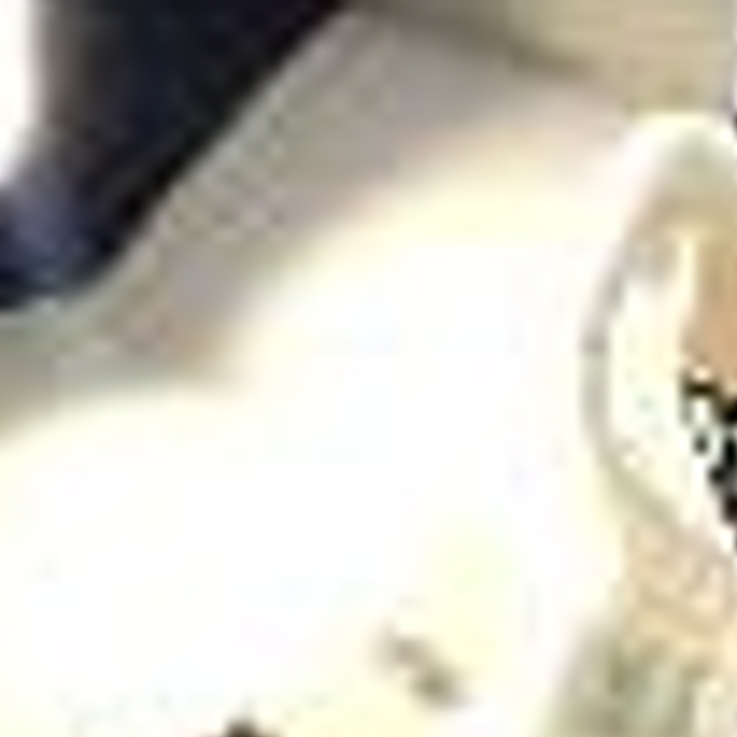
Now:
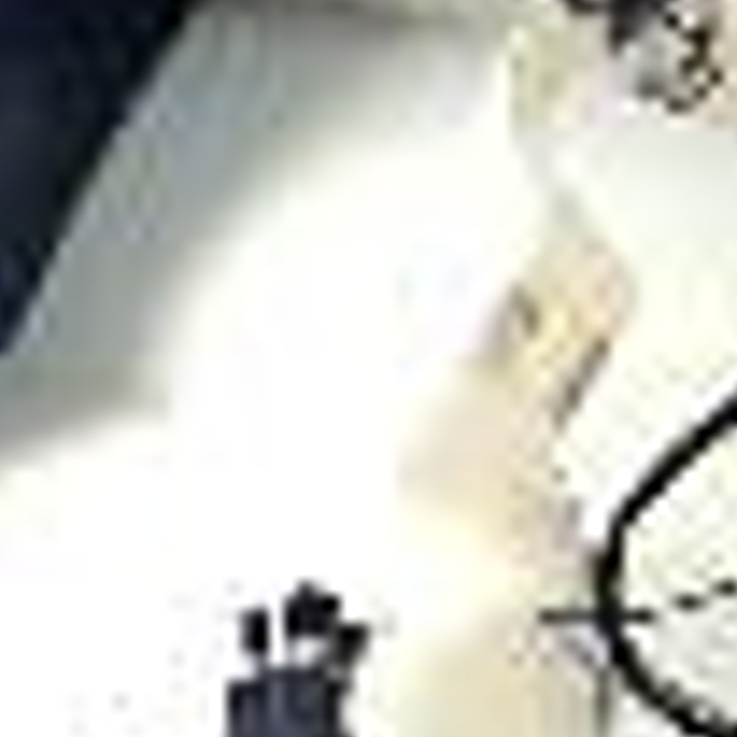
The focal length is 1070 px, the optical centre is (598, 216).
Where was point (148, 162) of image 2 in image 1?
[264, 144]
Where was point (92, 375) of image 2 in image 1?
[171, 338]
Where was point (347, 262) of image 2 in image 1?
[449, 281]
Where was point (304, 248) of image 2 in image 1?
[410, 258]
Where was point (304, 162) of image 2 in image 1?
[425, 176]
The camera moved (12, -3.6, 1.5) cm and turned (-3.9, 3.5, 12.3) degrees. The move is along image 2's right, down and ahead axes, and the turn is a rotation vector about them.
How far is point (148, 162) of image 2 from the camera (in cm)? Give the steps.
In image 1: (264, 144)
Lens distortion: too large to triangulate
Depth by eye ≈ 300.6 cm
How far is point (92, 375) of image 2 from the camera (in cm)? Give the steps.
In image 1: (171, 338)
Lens distortion: too large to triangulate
Depth by eye ≈ 256.8 cm
